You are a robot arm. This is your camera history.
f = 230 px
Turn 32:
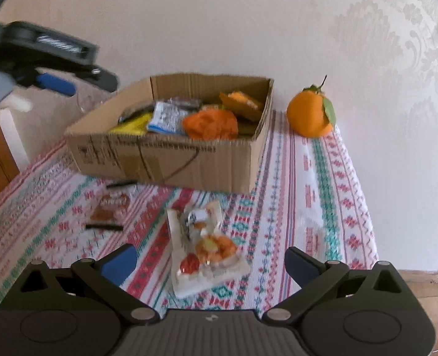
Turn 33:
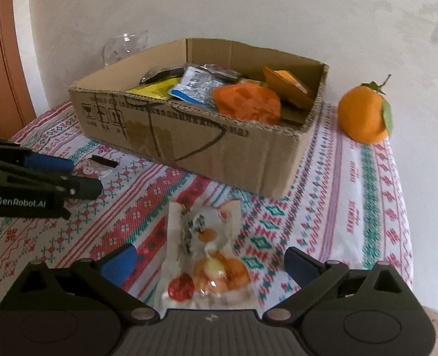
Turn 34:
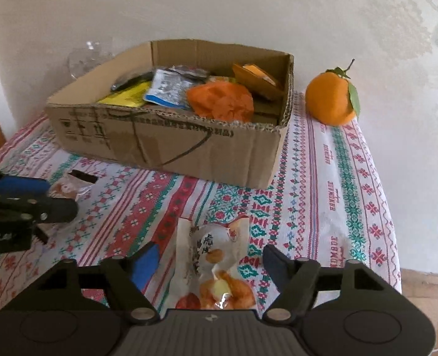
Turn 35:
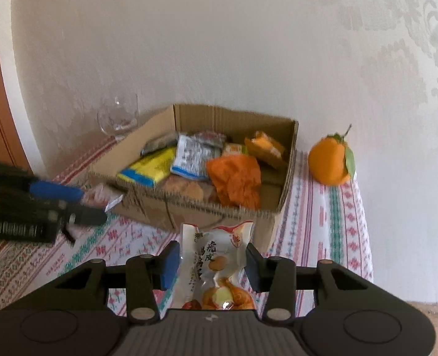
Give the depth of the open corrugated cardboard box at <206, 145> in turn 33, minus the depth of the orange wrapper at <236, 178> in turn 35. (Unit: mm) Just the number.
-134
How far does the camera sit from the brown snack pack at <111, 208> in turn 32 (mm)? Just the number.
239
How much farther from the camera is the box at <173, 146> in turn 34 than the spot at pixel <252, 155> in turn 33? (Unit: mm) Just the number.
26
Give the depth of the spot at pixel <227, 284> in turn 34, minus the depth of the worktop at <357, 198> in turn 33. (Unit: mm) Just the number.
-82
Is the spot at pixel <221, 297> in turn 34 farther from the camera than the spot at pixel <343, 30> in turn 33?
No.
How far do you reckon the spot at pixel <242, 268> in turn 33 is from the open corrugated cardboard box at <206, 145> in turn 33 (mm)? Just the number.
92
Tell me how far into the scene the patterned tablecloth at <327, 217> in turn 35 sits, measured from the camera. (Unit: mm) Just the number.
311
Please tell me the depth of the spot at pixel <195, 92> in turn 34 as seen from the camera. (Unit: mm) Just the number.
267
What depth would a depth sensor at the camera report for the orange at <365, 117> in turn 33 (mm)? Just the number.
251
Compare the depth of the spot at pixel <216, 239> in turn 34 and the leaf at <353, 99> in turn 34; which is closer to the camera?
spot at pixel <216, 239> in turn 34
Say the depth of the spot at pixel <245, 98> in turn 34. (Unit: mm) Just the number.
254
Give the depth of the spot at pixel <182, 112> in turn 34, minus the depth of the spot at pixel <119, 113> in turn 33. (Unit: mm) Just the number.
63
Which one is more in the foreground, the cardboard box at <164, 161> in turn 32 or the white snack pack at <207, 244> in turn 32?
white snack pack
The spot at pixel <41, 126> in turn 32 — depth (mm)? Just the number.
638
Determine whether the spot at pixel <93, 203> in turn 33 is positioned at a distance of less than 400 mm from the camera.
Yes.
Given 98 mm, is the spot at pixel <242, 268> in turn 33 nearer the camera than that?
No.
